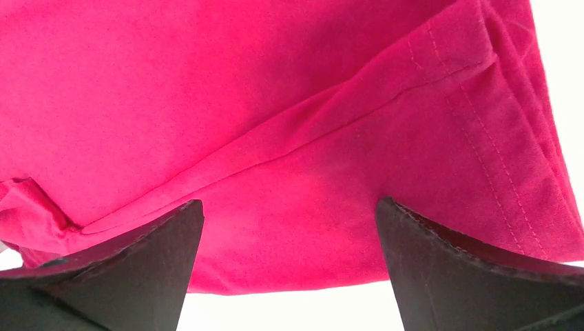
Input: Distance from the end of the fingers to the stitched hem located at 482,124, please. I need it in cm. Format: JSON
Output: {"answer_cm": 9.0}
